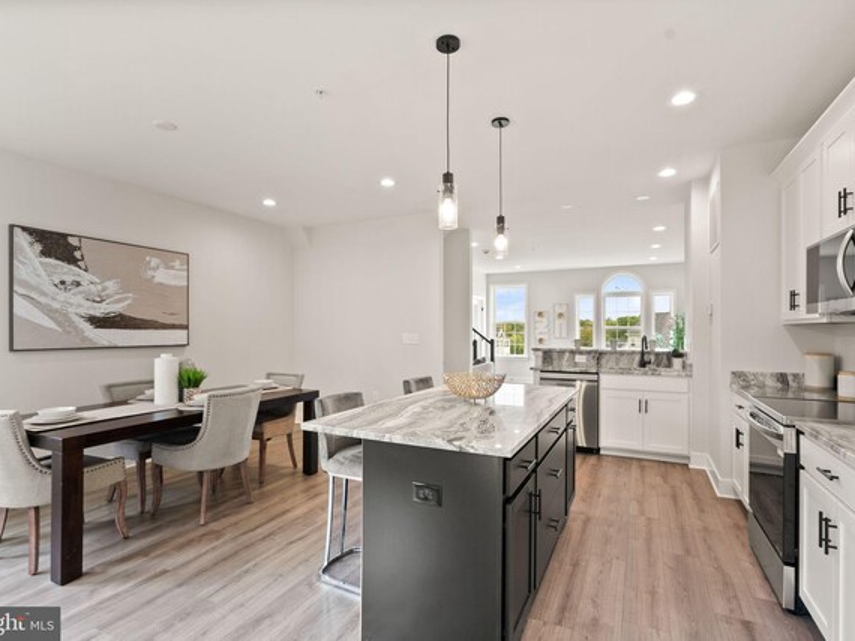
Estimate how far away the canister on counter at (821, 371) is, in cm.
290.4
